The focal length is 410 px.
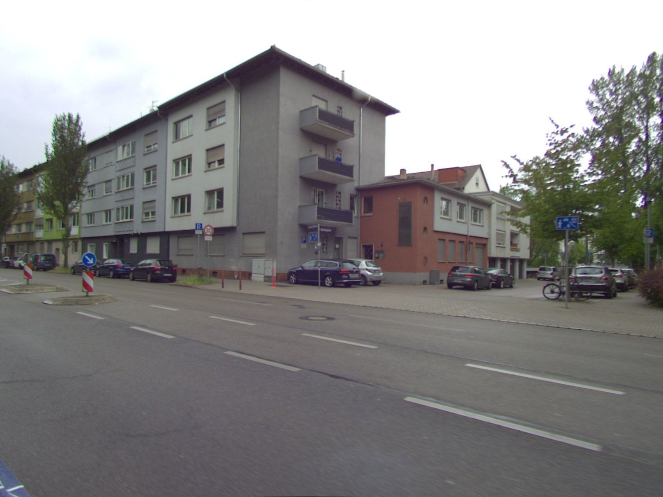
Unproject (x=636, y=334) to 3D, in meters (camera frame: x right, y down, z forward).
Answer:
(6.75, 1.85, 9.56)

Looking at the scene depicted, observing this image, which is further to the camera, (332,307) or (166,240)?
(166,240)

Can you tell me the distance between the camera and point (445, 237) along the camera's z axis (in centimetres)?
3104

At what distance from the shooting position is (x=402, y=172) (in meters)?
57.7

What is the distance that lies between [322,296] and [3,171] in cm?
5622

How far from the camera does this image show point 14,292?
48.0 feet

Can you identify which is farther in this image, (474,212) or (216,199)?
(474,212)

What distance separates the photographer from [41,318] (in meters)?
9.02

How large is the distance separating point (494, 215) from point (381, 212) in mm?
14957

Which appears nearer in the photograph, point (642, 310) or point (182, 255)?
point (642, 310)

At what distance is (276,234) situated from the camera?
2446cm

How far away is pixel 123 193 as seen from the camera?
37.9 metres

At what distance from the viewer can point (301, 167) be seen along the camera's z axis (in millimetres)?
25597

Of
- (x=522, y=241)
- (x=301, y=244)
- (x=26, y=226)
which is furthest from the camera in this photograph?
(x=26, y=226)

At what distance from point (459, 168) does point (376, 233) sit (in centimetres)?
2690

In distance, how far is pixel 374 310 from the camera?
12.8 metres

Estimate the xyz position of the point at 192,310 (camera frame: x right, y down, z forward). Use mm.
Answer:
(-3593, 1554, 10550)

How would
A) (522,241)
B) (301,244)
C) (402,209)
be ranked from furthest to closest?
(522,241) > (402,209) > (301,244)

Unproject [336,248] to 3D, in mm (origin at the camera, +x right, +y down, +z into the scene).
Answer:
(324, 20, 29435)

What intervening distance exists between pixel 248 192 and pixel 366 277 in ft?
30.9

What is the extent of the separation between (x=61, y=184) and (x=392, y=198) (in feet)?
103

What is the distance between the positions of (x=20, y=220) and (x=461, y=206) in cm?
6114

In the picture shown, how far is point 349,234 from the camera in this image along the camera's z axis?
29.5 meters
